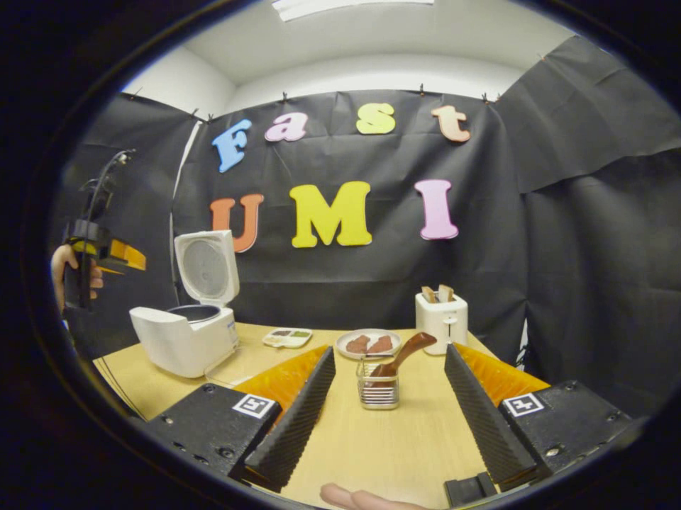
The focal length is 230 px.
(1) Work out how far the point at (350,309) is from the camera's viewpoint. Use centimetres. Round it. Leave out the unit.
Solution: 97
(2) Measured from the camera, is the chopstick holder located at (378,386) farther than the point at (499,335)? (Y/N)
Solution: N
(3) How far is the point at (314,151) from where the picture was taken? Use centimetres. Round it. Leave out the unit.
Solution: 102
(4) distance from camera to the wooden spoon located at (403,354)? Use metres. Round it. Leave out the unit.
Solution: 0.36
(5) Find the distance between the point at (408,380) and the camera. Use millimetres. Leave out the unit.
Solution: 441
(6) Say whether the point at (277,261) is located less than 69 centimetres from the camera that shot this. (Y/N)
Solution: N
